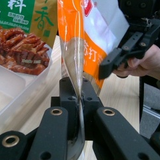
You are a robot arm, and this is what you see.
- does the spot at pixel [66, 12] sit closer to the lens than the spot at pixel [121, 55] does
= Yes
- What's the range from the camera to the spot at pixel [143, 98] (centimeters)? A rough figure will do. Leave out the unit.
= 43
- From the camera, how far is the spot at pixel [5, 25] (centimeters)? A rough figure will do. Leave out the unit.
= 24
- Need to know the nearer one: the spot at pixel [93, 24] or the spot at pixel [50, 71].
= spot at pixel [93, 24]
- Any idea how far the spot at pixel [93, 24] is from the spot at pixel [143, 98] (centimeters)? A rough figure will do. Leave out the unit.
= 35
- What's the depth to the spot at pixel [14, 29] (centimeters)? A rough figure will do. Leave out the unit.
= 25
